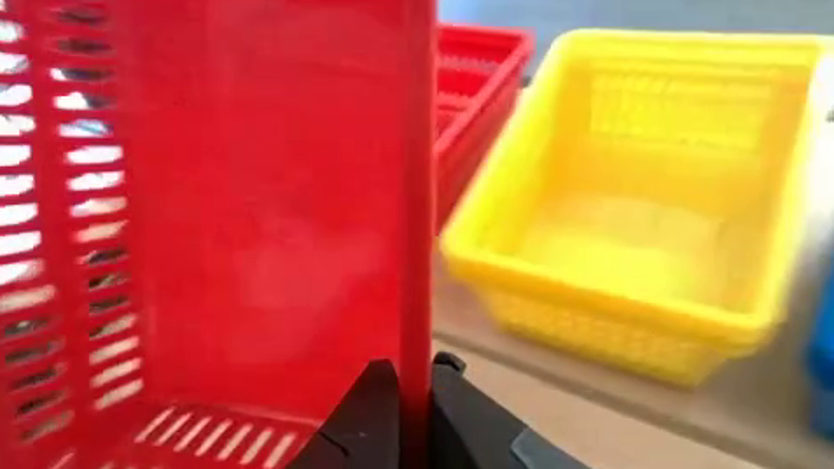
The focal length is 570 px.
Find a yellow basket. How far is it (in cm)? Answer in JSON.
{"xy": [623, 233], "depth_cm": 29.6}
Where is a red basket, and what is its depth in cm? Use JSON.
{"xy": [191, 189], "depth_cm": 17.1}
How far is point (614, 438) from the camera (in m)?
0.24
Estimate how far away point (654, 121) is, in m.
0.29
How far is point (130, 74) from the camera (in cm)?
16.8
